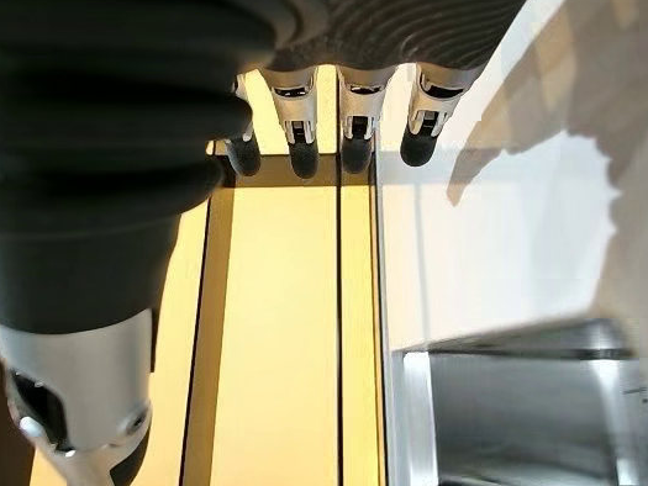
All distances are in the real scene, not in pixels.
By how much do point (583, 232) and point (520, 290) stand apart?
1.37 inches

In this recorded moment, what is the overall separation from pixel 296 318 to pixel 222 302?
0.408 feet

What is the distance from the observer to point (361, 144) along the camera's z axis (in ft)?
0.520

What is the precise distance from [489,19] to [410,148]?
6.8 centimetres

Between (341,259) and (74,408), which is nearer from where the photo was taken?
(74,408)

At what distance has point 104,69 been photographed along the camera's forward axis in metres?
0.046

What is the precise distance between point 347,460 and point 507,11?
588 millimetres

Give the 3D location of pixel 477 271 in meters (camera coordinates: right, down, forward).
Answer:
(0.061, 0.012, 0.159)

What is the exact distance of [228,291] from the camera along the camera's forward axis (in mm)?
632

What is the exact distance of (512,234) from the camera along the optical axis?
0.135 meters

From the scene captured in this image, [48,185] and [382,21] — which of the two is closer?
[48,185]

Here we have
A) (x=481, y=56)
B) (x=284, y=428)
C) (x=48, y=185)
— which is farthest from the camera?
(x=284, y=428)

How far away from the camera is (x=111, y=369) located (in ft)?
0.221

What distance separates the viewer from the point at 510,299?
0.133 meters

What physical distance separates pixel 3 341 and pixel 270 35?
0.063m

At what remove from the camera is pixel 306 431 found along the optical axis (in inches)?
22.25

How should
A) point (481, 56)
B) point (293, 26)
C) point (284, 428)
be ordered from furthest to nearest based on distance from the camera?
point (284, 428), point (481, 56), point (293, 26)

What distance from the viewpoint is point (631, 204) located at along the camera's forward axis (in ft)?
0.398

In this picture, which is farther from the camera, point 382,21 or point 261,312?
point 261,312

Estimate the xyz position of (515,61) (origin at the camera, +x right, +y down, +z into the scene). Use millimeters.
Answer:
(89, -84, 198)

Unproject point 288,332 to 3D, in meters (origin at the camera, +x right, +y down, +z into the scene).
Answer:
(-0.057, 0.143, 0.612)

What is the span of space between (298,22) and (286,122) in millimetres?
84

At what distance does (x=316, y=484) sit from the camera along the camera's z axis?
21.42 inches
